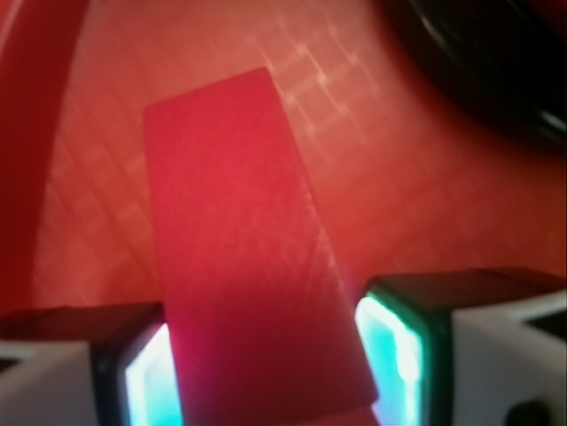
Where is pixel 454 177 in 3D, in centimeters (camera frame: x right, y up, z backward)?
(4.0, 0.9, -6.2)

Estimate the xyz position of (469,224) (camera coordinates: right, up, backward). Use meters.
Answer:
(0.044, -0.001, -0.062)

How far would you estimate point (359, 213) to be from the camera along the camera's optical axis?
63mm

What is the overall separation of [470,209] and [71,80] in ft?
0.316

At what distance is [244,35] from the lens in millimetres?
63

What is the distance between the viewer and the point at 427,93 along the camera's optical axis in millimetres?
62

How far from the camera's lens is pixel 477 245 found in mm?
62

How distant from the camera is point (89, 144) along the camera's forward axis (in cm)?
6.6

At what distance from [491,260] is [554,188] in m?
0.023

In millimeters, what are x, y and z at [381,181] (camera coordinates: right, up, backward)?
(24, 8, -63)

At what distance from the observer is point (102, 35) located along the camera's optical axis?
65mm

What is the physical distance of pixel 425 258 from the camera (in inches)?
2.48

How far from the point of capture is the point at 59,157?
0.066 metres

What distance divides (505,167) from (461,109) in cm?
1.6

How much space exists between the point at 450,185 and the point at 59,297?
0.310 ft

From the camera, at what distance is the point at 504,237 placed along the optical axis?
62mm

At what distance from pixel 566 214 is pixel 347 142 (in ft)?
0.179

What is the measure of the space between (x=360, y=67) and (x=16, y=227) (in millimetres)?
85
